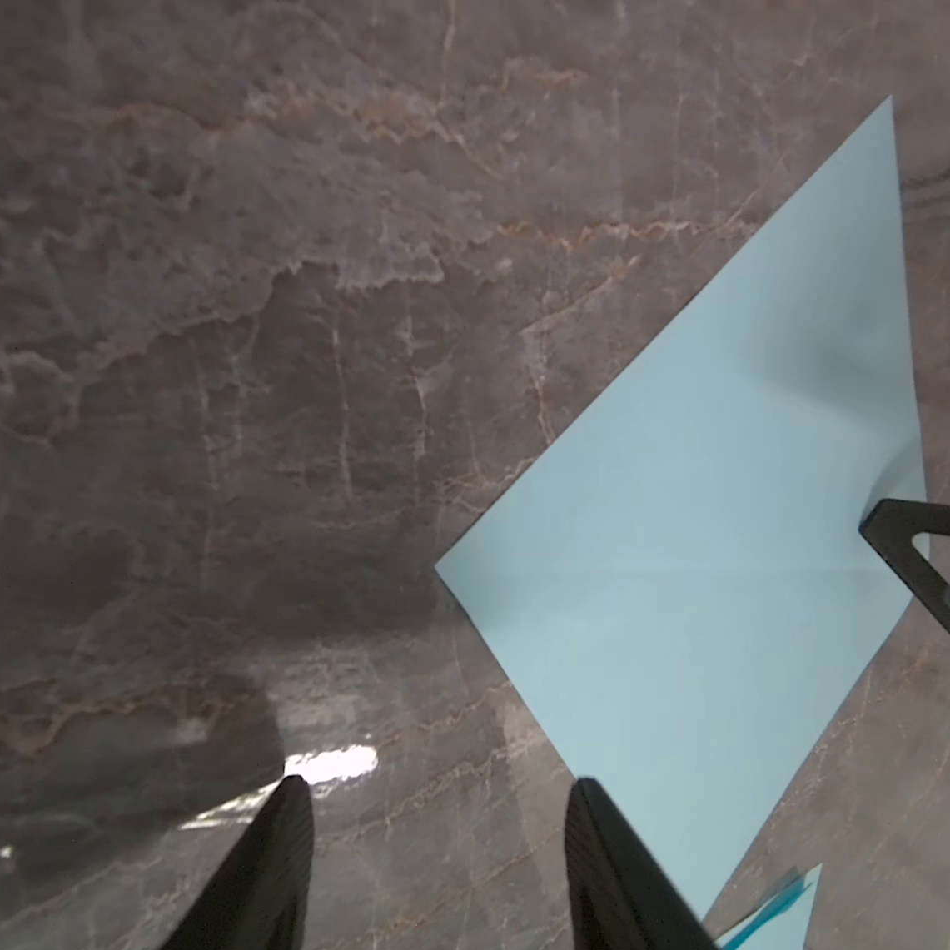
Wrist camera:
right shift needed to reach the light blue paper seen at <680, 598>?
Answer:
Yep
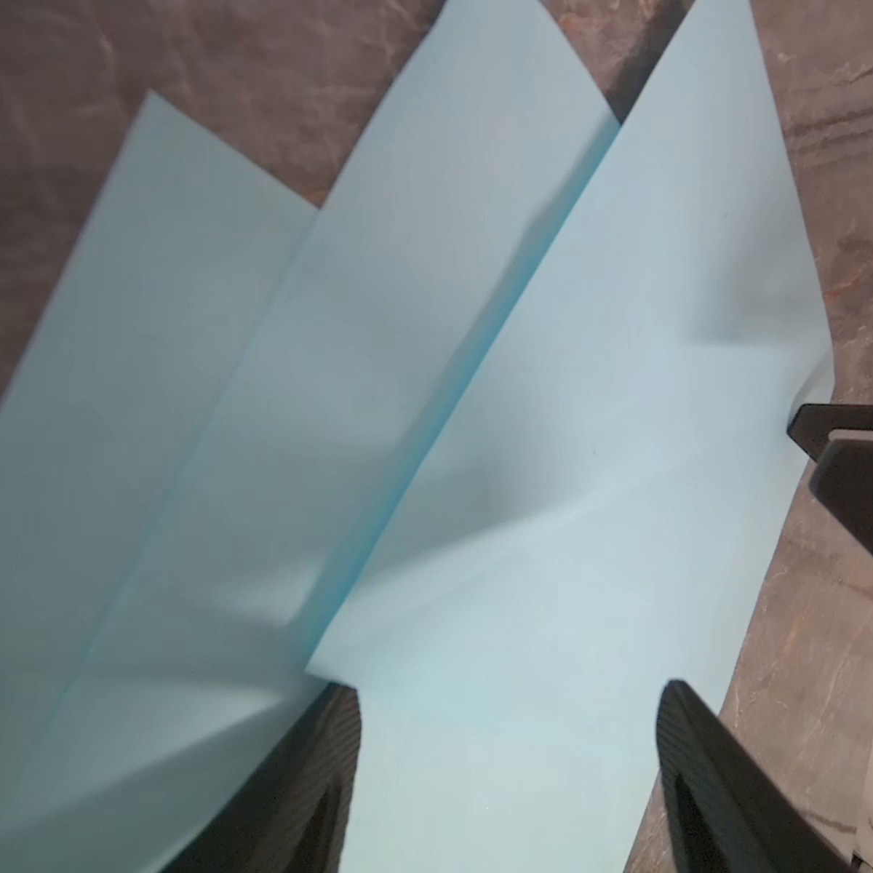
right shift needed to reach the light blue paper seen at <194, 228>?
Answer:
Nope
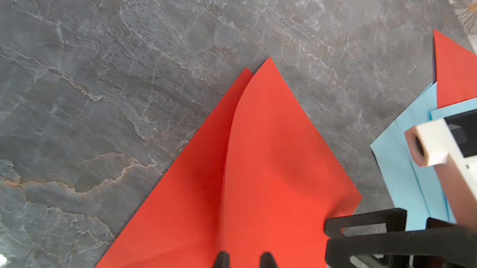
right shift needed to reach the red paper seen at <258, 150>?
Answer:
Yep
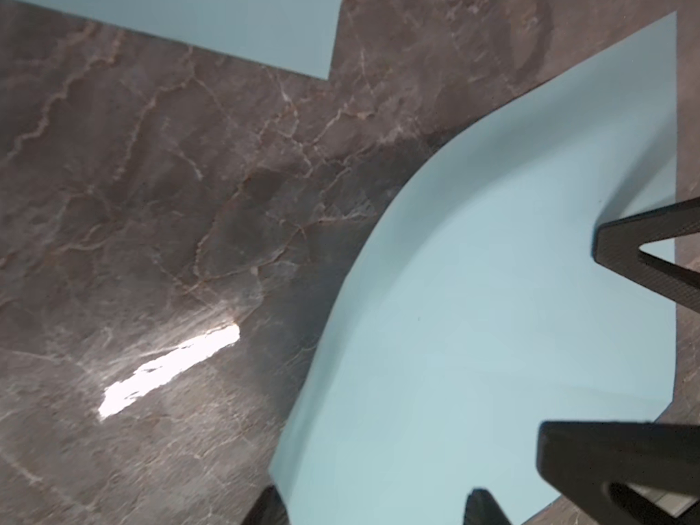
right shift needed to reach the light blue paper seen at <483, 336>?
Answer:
Yep
